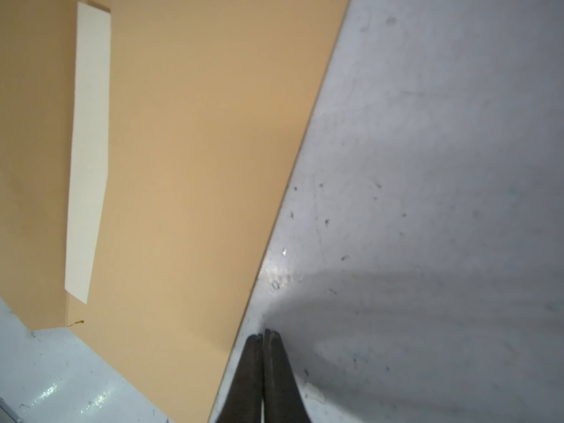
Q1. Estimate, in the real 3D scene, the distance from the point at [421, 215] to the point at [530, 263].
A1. 2.8 cm.

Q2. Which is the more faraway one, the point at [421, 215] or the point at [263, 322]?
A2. The point at [263, 322].

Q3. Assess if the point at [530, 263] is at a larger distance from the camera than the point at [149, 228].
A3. No.

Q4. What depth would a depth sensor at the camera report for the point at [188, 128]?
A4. 9.1 cm.

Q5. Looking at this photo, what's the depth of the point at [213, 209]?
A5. 9.5 cm.

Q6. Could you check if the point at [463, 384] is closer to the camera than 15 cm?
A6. Yes.

